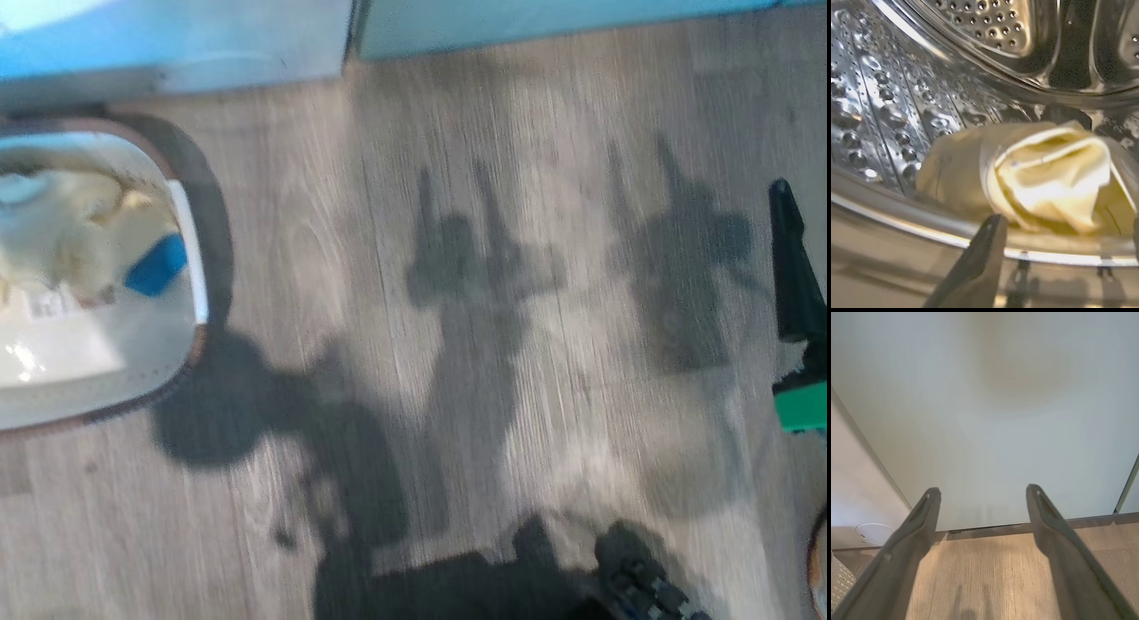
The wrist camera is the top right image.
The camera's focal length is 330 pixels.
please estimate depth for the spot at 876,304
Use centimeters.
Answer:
about 15.2 cm
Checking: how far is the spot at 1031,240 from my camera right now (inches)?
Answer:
about 5.7 in
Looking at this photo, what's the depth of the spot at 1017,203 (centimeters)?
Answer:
about 14.9 cm
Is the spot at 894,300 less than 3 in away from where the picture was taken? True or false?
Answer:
false
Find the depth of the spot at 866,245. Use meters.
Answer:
about 0.170 m
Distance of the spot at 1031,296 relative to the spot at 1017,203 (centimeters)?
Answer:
about 4.2 cm
